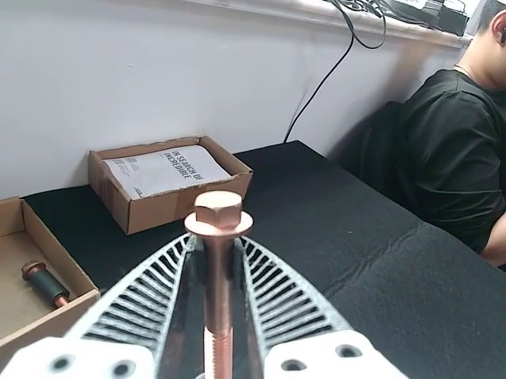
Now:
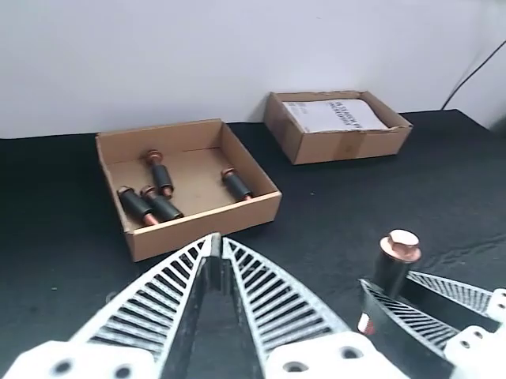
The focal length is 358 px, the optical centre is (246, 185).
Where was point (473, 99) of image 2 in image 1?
[310, 130]
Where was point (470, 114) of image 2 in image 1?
[309, 144]
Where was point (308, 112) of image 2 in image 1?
[140, 169]
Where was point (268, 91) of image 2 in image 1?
[88, 150]
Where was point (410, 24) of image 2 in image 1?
[236, 68]
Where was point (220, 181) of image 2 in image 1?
[22, 281]
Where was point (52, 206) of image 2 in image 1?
out of view
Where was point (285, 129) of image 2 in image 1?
[112, 194]
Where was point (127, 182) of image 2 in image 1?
out of view
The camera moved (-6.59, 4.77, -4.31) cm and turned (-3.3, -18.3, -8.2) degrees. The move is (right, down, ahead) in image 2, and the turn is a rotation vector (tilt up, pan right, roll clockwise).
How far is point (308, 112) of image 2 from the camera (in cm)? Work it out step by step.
Match in image 1: (140, 169)
Lens distortion: small
Corrected for the turn = (140, 169) rotated by (3.3, 18.3, 8.2) degrees = (261, 143)
Disparity in x = 261 - 308 = -47 px
Pixels from centre = 261 - 246 = 15 px
Depth = (focal length * move right - pixels from centre * move ahead) / disparity = (358 * (-6.59) - 15 * (-4.31)) / (-47) = (-2359.22 - (-64.65)) / (-47) = -2294.57 / (-47) = 48.8 cm
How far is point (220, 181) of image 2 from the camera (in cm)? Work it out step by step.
Match in image 1: (22, 281)
Lens distortion: small
Corrected for the turn = (22, 281) rotated by (3.3, 18.3, 8.2) degrees = (152, 227)
Disparity in x = 152 - 220 = -68 px
Pixels from centre = 152 - 246 = -94 px
Depth = (focal length * move right - pixels from centre * move ahead) / disparity = (358 * (-6.59) - (-94) * (-4.31)) / (-68) = (-2359.22 - 405.14) / (-68) = -2764.36 / (-68) = 40.7 cm
